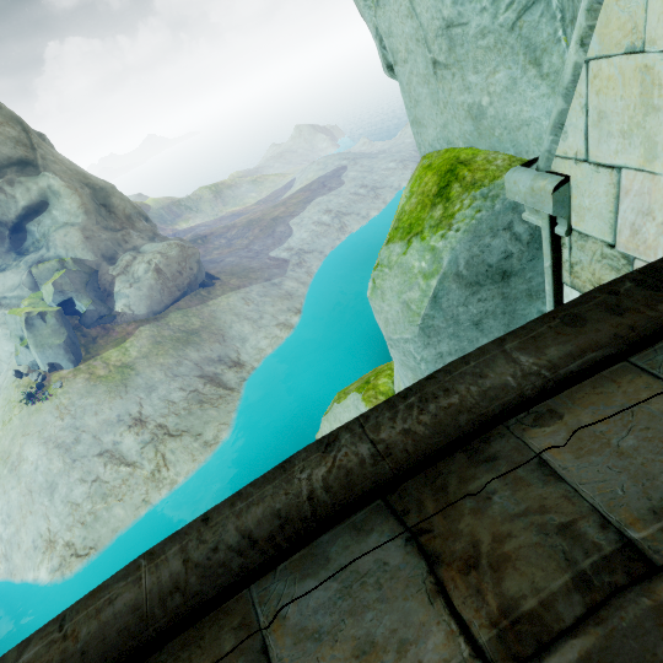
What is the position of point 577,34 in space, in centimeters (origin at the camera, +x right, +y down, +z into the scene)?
(102, -122, 167)

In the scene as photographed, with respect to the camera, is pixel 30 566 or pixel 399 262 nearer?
pixel 399 262

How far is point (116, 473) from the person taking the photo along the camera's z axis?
23539 millimetres

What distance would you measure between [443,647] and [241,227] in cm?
5265

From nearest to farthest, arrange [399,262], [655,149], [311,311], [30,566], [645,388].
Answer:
[645,388], [655,149], [399,262], [30,566], [311,311]

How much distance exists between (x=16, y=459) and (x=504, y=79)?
102 ft

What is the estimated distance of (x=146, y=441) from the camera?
24.6m

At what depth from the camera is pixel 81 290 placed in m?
29.4

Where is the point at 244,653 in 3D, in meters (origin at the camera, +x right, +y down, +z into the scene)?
(-0.22, 0.83, 0.97)

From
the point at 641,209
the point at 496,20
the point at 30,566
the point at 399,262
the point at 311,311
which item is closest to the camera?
the point at 641,209

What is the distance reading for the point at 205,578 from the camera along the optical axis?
1089 mm

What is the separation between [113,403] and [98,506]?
627cm

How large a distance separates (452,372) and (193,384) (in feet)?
93.5

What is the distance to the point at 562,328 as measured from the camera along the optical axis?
1329 millimetres

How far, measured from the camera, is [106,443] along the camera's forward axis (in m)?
24.2

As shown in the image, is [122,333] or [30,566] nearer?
[30,566]

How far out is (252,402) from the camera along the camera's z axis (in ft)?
91.1

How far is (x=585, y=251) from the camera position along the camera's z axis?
2204 mm

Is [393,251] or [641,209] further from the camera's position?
[393,251]

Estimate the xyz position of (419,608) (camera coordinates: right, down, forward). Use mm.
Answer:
(212, 667, 909)

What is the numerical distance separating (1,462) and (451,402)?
32.1 m

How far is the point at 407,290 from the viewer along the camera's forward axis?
347 cm

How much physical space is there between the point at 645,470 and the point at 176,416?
2766 centimetres
